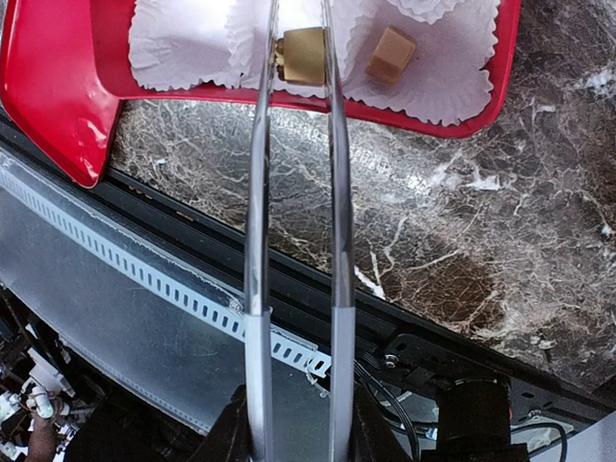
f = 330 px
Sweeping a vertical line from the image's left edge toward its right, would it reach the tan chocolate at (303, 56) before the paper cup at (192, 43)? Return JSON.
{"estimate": "no"}

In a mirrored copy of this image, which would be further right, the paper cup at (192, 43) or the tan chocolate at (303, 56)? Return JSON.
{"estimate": "the paper cup"}

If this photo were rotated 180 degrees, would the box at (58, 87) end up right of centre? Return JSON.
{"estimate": "yes"}

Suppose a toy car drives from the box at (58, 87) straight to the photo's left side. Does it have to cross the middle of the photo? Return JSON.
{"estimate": "no"}

